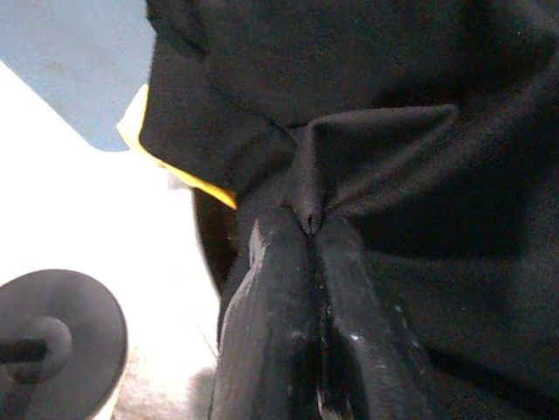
Input: Pick the nearer of the spot at x=433, y=151 and the spot at x=107, y=358.
Output: the spot at x=433, y=151
Input: need distance the spot at x=322, y=26 to the spot at x=519, y=94
(Unit: cm)
Output: 5.4 centimetres
Input: What's the camera depth reading for the spot at x=322, y=26 (cm)?
Output: 10.1 centimetres
Input: How much distance separates the camera from the spot at x=519, y=94 (cm)?
Output: 8.7 centimetres
Input: Can you estimate how far the spot at x=541, y=206 is from the spot at x=371, y=129 (cm)?
Output: 4.9 centimetres
